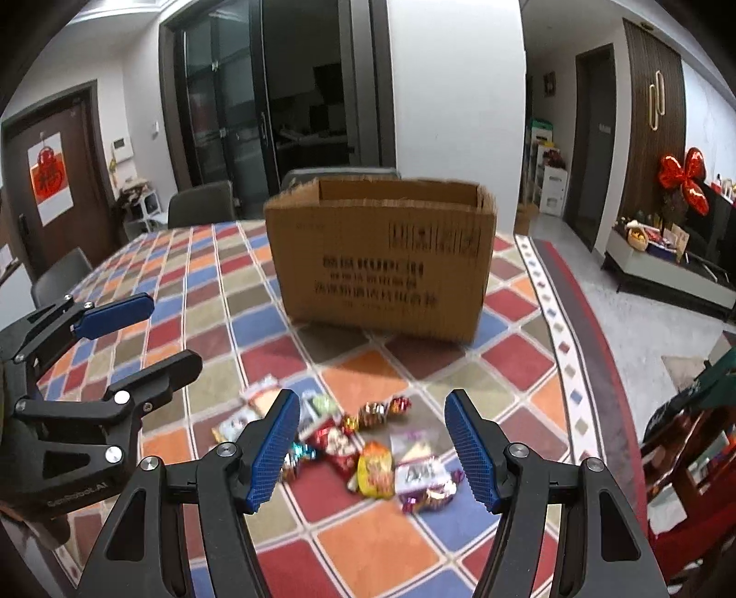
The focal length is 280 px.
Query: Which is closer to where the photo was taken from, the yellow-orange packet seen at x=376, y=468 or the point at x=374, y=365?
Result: the yellow-orange packet seen at x=376, y=468
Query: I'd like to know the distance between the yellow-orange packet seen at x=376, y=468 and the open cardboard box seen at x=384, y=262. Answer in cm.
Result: 18.1 cm
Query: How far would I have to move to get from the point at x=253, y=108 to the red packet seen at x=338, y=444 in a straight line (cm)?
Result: 176.8 cm
